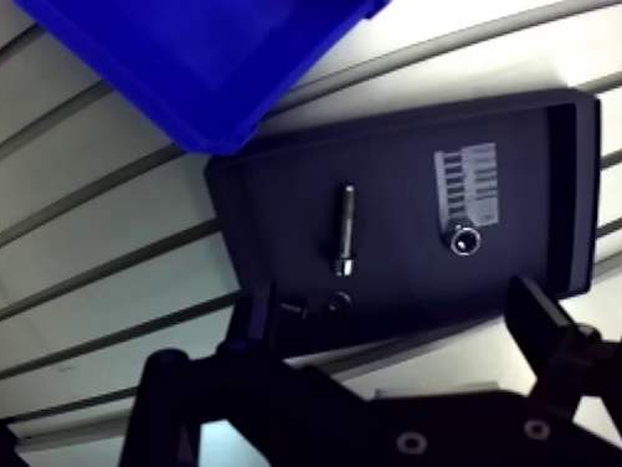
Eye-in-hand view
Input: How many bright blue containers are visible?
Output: Just one
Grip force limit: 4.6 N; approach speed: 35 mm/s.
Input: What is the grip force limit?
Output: The grip force limit is 4.6 N.
Input: Calculate the distance from the spot at (466, 239) to the spot at (199, 51).
Output: 179 mm
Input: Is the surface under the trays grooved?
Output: Yes, it is
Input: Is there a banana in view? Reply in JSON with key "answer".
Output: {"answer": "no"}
Input: What's the depth to the long slim bolt at (344, 230)?
Output: 258 mm
Input: What is the depth value of the spot at (356, 121)?
Output: 241 mm
